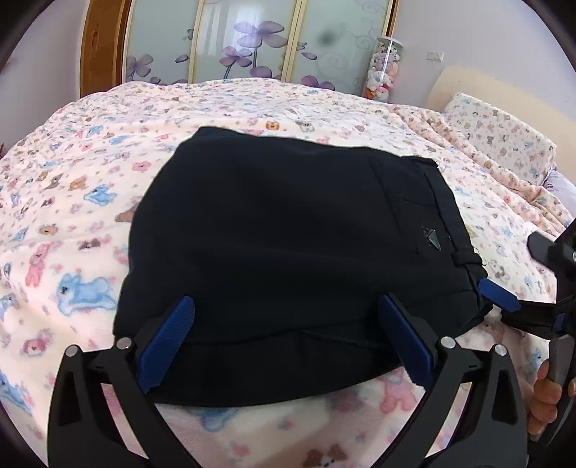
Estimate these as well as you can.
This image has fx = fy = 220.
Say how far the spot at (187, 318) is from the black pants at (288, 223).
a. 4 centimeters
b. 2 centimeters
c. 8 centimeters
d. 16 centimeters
c
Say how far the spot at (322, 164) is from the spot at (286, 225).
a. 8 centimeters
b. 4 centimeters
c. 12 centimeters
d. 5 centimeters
a
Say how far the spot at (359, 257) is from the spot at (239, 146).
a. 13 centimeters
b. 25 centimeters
a
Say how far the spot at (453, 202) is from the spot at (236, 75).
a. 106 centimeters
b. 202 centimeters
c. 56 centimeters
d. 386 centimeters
b
